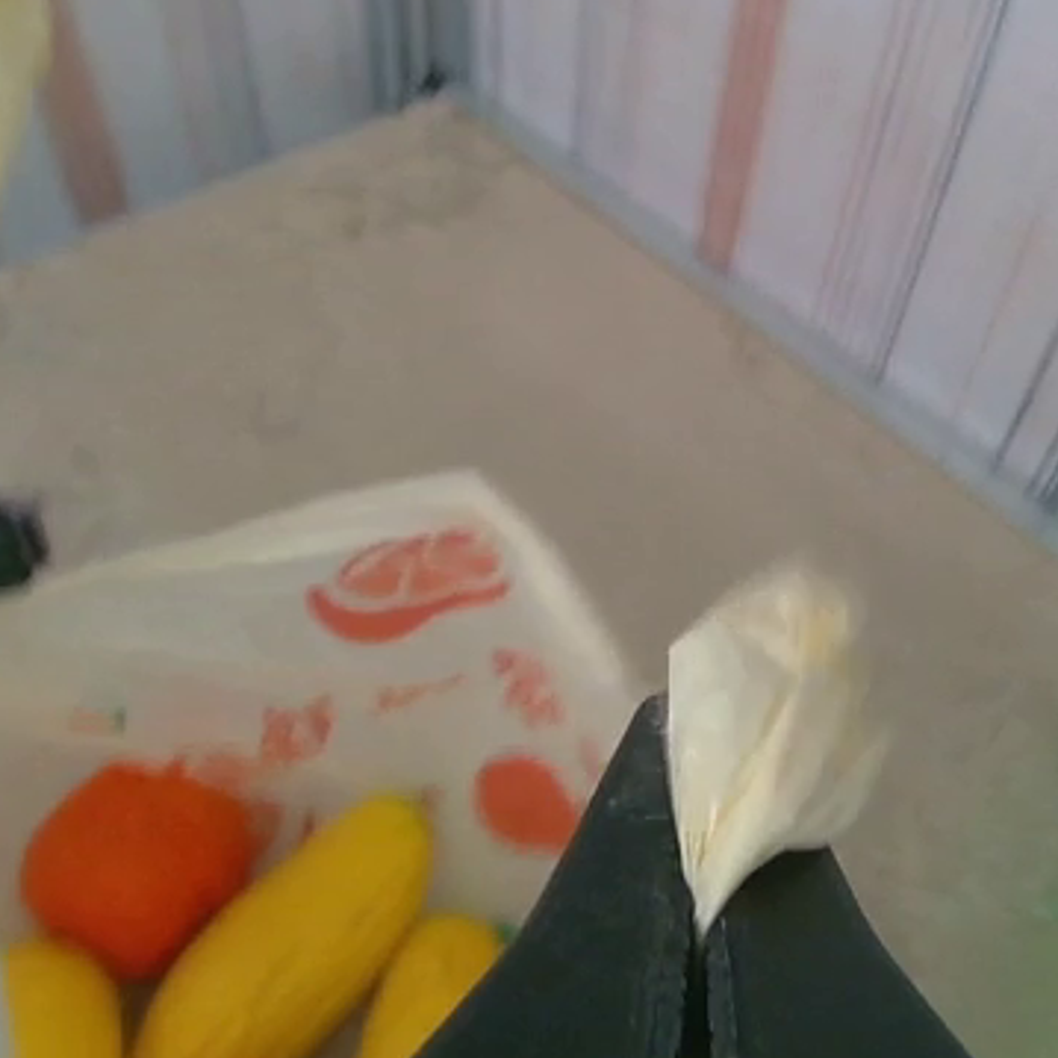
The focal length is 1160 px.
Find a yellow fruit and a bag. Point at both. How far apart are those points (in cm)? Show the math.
Yellow fruit: pixel (302, 944), depth: about 37.5 cm
Bag: pixel (343, 649), depth: about 32.4 cm
Difference in the image plane: about 11.3 cm
Depth difference = 37.5 - 32.4 = 5.1 cm
Straight-line distance = sqrt(difference in the image plane^2 + depth difference^2) = sqrt(11.3^2 + 5.1^2) = 12.4 cm
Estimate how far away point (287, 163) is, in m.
0.77
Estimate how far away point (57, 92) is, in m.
0.71
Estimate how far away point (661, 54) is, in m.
0.72
